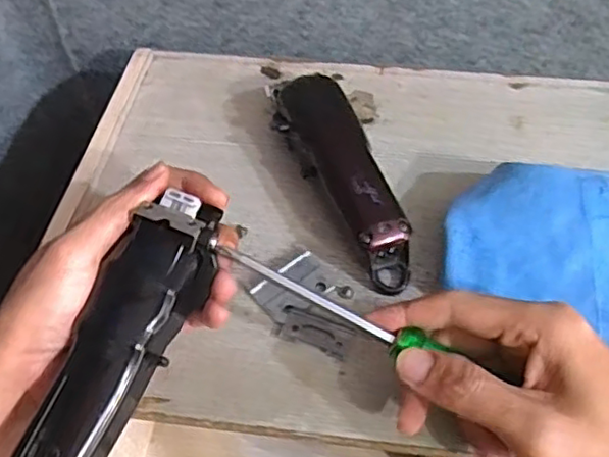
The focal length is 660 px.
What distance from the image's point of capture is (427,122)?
0.48m

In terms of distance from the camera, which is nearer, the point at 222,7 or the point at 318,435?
the point at 318,435

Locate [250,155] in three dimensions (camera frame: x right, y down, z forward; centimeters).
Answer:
(-3.9, -5.2, 46.9)

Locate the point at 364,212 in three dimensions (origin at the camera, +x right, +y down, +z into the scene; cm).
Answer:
(3.6, -0.9, 38.8)

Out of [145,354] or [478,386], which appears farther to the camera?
[145,354]

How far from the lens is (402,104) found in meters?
0.50

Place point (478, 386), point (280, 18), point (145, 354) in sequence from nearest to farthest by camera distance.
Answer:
point (478, 386), point (145, 354), point (280, 18)

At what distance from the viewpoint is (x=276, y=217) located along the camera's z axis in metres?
0.43

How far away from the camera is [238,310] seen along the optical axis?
0.39 metres

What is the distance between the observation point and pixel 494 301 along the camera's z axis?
0.31 m

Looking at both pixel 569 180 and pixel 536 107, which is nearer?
pixel 569 180

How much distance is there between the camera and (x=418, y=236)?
42.1 centimetres

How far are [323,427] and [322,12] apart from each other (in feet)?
1.10

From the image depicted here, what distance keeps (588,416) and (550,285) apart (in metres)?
0.10

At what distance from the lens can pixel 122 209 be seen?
33.8 centimetres

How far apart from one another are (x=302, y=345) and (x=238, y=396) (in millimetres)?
46

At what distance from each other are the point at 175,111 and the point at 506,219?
0.850 ft

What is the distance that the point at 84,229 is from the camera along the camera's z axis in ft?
1.07

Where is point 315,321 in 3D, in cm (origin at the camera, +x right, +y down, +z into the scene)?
(0.7, 5.5, 38.5)

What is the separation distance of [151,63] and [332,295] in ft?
0.85

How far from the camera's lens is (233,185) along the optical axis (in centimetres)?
45.2

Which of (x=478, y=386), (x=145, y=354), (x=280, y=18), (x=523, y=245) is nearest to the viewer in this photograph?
(x=478, y=386)

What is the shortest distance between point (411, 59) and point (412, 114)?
90mm
